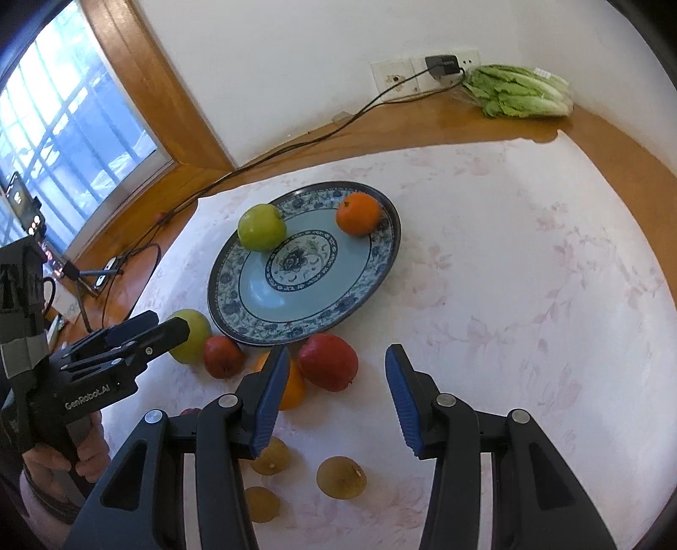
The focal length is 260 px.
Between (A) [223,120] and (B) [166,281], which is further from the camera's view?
(A) [223,120]

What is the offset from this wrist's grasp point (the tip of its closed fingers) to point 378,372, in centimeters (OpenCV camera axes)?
(2.2, 1.6, 1.7)

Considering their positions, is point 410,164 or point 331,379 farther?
point 410,164

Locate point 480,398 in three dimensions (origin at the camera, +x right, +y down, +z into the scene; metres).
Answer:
(0.076, 0.061, 0.117)

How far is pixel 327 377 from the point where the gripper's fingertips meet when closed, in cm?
1.5

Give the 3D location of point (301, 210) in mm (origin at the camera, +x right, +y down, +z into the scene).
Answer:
(-39, -77, 259)

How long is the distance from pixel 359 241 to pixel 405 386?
0.14 metres

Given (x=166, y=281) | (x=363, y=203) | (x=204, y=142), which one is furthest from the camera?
(x=204, y=142)

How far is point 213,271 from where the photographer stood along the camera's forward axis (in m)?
0.23

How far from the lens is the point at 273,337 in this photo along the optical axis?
0.17 meters

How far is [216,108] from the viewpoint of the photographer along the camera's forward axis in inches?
14.50

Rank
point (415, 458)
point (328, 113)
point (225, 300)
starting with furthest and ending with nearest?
point (328, 113) > point (225, 300) > point (415, 458)

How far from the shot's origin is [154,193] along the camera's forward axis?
43.5cm

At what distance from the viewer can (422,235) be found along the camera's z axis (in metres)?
0.20

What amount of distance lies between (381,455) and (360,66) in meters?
0.57

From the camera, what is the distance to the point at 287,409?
0.14 metres

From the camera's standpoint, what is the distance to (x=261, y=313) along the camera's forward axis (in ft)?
0.65

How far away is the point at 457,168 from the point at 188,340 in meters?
0.30

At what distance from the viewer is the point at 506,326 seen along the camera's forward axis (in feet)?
0.43

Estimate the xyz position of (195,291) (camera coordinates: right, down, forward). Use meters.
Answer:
(-0.157, 0.008, 0.255)

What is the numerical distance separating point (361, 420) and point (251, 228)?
176 mm

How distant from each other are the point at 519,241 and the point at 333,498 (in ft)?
0.69

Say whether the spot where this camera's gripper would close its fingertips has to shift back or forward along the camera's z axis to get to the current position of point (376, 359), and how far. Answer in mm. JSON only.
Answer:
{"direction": "forward", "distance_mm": 23}

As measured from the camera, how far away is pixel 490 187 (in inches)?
7.92

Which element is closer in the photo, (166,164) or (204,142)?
(204,142)

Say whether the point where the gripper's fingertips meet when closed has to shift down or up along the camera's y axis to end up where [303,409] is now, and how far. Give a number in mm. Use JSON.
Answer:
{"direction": "down", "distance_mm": 40}

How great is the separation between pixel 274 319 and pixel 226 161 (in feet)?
1.37
